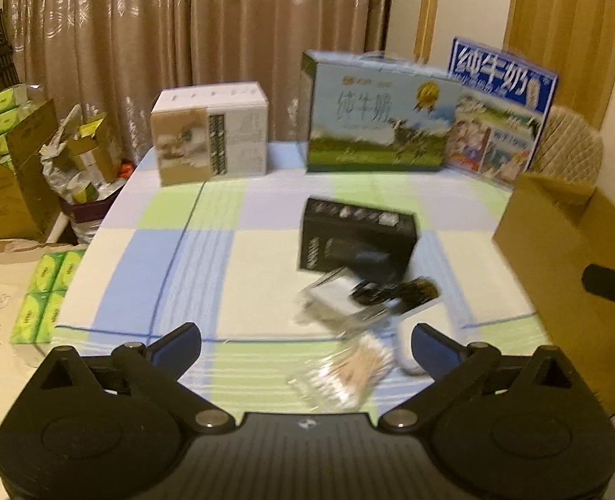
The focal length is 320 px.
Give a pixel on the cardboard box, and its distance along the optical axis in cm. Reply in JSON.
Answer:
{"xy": [566, 250], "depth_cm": 29.6}

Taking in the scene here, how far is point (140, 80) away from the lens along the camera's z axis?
1.187m

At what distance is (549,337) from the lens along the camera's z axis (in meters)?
0.321

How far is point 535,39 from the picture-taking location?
494mm

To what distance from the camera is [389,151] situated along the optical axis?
0.558 meters

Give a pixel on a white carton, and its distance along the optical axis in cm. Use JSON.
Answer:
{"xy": [209, 134], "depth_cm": 46.4}

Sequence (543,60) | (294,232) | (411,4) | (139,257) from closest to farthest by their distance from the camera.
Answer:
(139,257), (294,232), (543,60), (411,4)

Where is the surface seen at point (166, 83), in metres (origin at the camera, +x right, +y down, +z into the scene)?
(-0.637, -0.752, 1.214)

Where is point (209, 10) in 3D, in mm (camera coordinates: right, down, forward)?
(-412, -1006, 1031)

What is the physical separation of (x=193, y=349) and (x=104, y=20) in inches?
63.03

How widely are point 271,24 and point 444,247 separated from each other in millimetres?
1261

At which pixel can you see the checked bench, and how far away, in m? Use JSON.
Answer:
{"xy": [186, 250], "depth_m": 0.397}

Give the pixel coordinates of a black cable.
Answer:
(384, 291)

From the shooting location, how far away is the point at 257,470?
0.046 metres

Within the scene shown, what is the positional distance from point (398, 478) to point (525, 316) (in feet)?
1.361

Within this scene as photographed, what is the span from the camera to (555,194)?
397 millimetres

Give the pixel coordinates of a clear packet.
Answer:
(337, 298)

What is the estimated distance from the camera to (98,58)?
105.4 centimetres

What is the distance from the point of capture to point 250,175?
53.6cm

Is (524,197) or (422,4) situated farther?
(422,4)

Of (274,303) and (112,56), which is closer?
(274,303)

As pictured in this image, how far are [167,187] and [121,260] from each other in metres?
0.175
